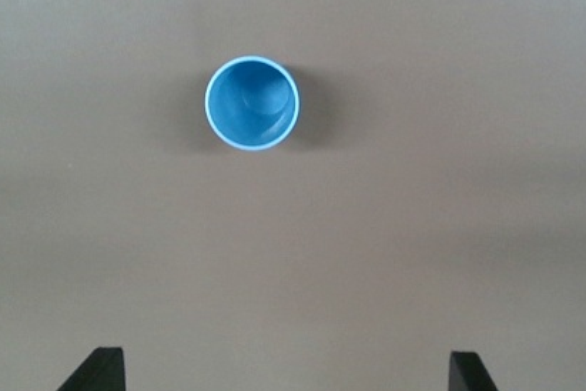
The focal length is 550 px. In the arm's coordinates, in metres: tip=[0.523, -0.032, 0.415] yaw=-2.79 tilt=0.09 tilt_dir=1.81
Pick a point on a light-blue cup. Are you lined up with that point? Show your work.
Light-blue cup: pixel (254, 94)
Where the gripper would land: (318, 136)
Error right in the image ≈ -0.063 m
Error up in the image ≈ 0.043 m
Image right, in the arm's axes = (cos(yaw), sin(yaw)) = (cos(-2.79), sin(-2.79)) = (-0.939, -0.344)
Image up, in the arm's axes = (-sin(yaw), cos(yaw)) = (0.344, -0.939)
Move = error right × image right + error up × image up = -0.063 × (-0.939, -0.344) + 0.043 × (0.344, -0.939) = (0.074, -0.019) m
New position = tip + move = (0.523, -0.032) + (0.074, -0.019) = (0.597, -0.051) m
Length of the move = √(0.074² + (-0.019)²) = 0.076 m
Lined up (within 0.02 m)? 0.076 ≥ 0.02, so no
